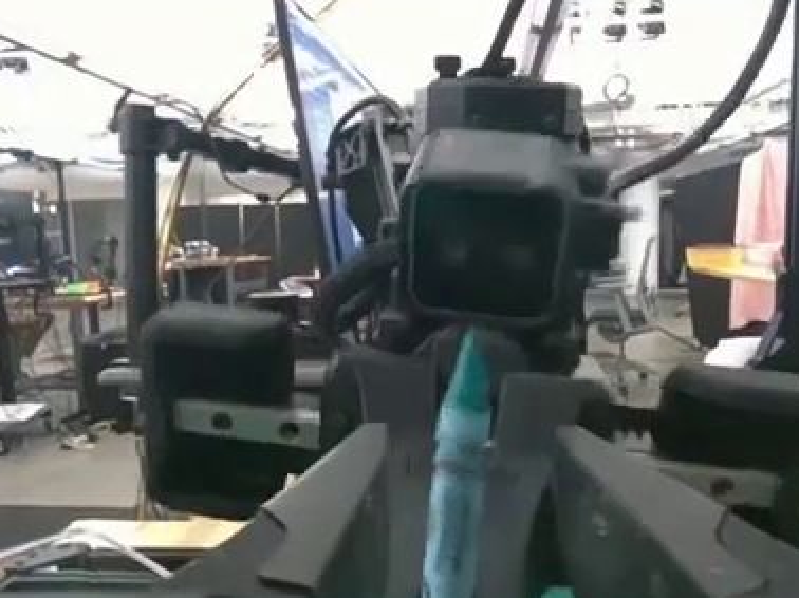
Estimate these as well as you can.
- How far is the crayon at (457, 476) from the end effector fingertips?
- approximately 13 mm
